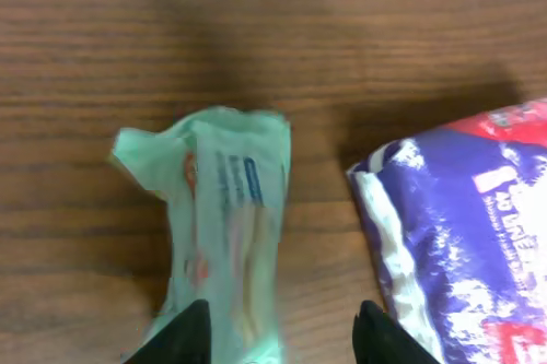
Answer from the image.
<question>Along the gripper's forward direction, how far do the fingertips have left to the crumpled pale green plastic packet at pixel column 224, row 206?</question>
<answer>3.0 centimetres more.</answer>
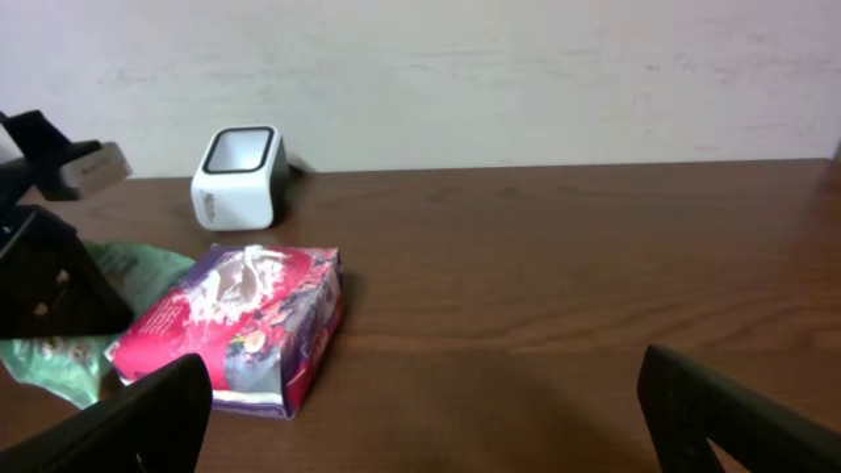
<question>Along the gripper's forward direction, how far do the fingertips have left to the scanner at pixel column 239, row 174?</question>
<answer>36.9 centimetres more.</answer>
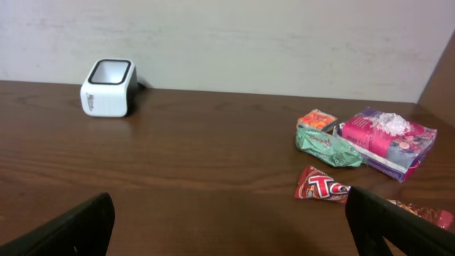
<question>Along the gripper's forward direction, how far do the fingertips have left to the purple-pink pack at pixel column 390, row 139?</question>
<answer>25.2 centimetres more.</answer>
